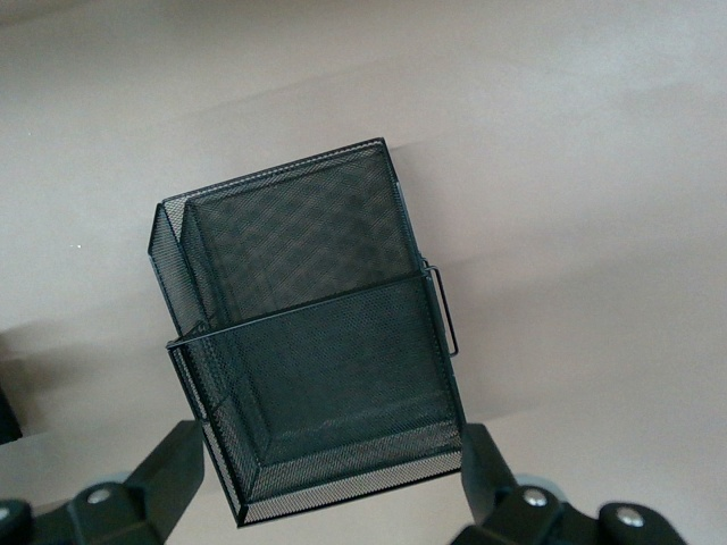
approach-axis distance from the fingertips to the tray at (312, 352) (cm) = 37.6
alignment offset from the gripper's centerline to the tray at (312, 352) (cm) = 5.2 left, then 8.1 down
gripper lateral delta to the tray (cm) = 5.2 left
